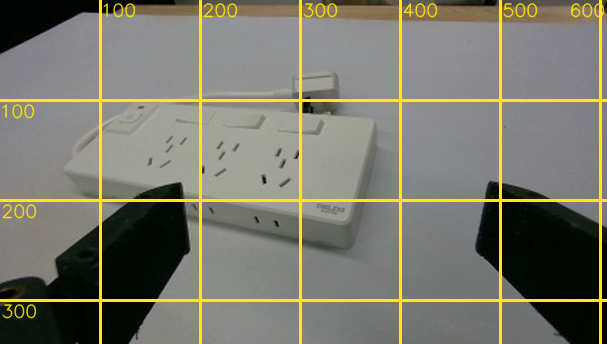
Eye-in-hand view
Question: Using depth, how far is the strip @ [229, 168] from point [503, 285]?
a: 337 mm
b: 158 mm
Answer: b

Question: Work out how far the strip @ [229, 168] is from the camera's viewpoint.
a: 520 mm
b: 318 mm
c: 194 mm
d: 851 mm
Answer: c

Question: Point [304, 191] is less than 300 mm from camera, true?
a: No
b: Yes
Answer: b

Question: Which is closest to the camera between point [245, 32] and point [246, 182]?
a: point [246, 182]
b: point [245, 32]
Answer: a

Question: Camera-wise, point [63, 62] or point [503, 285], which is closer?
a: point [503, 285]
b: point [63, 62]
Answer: a

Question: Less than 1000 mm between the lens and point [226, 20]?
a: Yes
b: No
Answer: a

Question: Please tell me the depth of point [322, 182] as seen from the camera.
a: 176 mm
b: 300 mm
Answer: a

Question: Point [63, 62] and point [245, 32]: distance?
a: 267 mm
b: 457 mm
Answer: a

